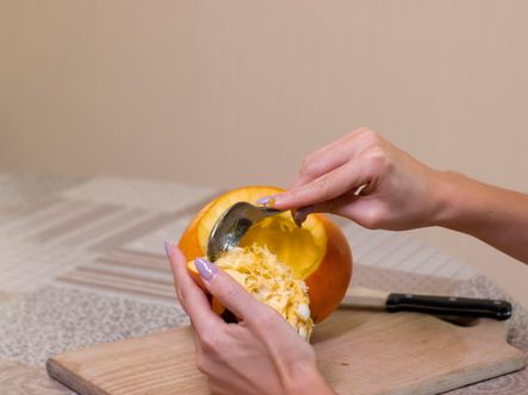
For my lab report, what is the width of the orange pumpkin, in meters?
Answer: 0.16
